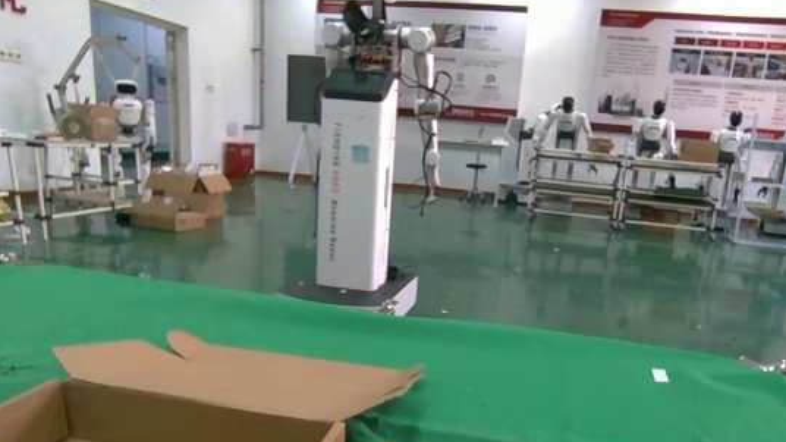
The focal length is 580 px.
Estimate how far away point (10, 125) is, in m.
4.75
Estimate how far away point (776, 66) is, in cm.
618.3
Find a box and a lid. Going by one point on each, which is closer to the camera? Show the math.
Box: pixel (695, 150), depth ~ 623.8 cm
Lid: pixel (252, 381), depth ~ 59.8 cm
Compare the depths: 59.8 < 623.8
Closer to the camera: lid
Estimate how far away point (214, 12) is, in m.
6.51
